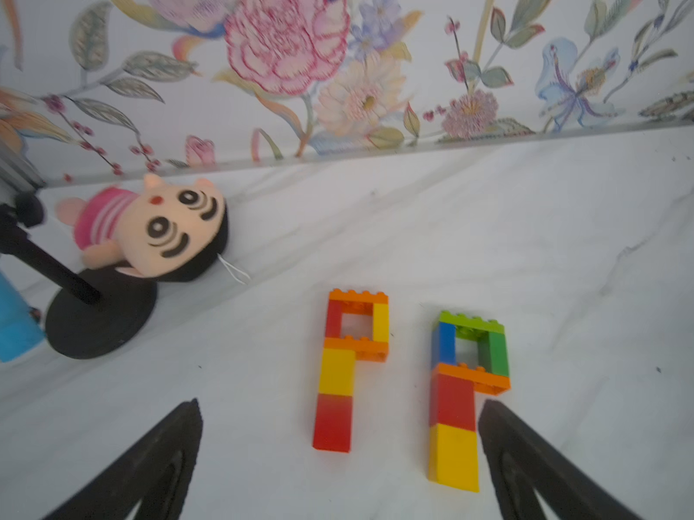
**Question:** Give the depth of the spot at pixel (276, 152) relative to the camera. Use a full sentence.
**Answer:** The range from the camera to the spot at pixel (276, 152) is 19.3 in.

**Question:** The spot at pixel (423, 361): more than 5 in from the lens or not? Yes or no?
**Answer:** Yes

**Question:** Is the spot at pixel (607, 218) more than 8 in from where the picture was taken? Yes or no?
**Answer:** Yes

**Question:** At what distance from the camera does the spot at pixel (143, 196) appear? Use a full sentence.
**Answer:** The spot at pixel (143, 196) appears at a camera distance of 12.2 in.

**Question:** What distance is the spot at pixel (264, 195) from the camera at? Use a full sentence.
**Answer:** The spot at pixel (264, 195) appears at a camera distance of 16.9 in.

**Question:** Taking 27 in as the threshold, is the spot at pixel (218, 416) beyond it from the camera? Yes or no?
**Answer:** No

**Question:** Tell me the distance between the camera and the spot at pixel (523, 448). Use a full sentence.
**Answer:** The estimated depth of the spot at pixel (523, 448) from the camera is 3.0 in.

